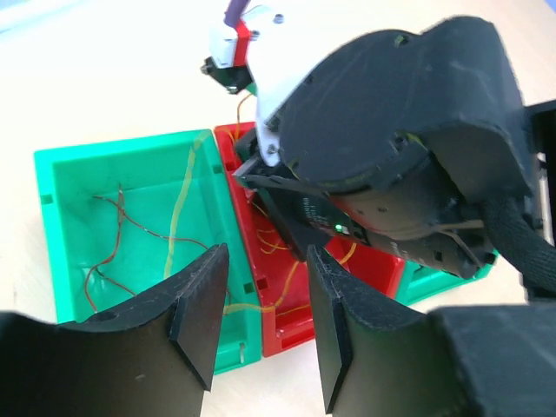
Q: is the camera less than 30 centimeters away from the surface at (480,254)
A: yes
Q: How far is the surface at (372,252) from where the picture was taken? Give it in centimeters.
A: 28.7 centimeters
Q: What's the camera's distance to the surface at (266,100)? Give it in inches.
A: 6.6 inches
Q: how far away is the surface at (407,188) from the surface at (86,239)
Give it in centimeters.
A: 25.6 centimeters
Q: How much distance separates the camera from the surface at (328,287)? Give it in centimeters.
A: 9.3 centimeters
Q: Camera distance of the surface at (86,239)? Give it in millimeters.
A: 271 millimeters
